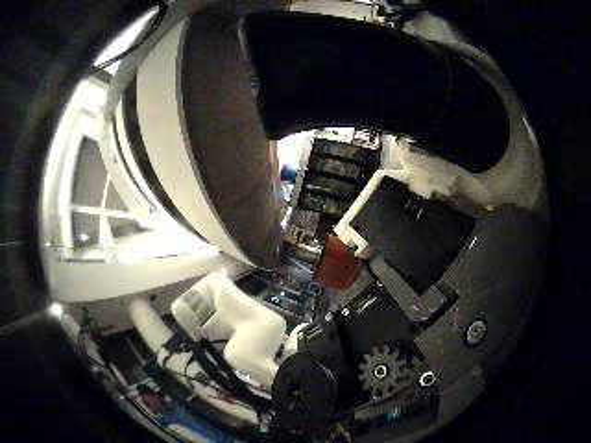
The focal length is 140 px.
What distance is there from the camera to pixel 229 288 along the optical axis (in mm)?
291

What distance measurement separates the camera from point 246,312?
0.25 m

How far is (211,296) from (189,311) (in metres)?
0.07

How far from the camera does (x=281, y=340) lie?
242 mm

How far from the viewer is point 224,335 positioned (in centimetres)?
27.1

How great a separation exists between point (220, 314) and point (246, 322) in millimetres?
72

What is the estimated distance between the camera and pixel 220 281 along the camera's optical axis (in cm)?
30.3

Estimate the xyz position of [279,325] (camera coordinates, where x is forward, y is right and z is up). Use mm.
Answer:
(255, -29, -232)

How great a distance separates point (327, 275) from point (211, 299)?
2.73 meters

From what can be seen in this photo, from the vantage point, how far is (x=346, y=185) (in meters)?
3.43

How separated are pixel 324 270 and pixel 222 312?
2.66 metres

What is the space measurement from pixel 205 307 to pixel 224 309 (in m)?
0.07

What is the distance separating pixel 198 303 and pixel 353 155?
389.9cm

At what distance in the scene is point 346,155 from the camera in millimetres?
3294

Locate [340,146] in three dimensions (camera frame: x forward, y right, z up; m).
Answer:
(3.296, 1.223, 1.855)

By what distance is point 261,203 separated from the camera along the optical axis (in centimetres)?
303.0

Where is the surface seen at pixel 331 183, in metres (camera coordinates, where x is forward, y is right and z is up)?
(3.535, 0.989, 0.902)

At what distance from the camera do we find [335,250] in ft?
8.24
